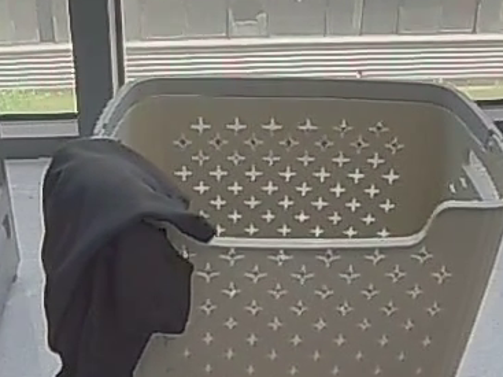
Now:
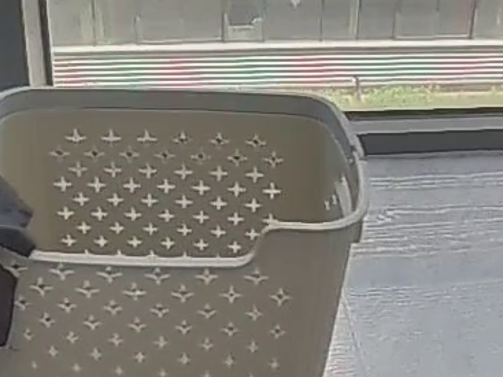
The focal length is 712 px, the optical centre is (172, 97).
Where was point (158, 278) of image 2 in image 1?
[327, 260]
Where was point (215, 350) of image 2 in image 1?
[373, 329]
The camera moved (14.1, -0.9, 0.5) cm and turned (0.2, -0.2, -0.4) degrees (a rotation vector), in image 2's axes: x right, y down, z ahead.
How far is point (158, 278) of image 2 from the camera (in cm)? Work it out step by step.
Match in image 1: (327, 260)
Lens distortion: too large to triangulate
Depth by eye ~ 56.2 cm
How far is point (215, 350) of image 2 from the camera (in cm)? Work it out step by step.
Match in image 1: (373, 329)
Lens distortion: too large to triangulate
Depth by eye ~ 59.4 cm
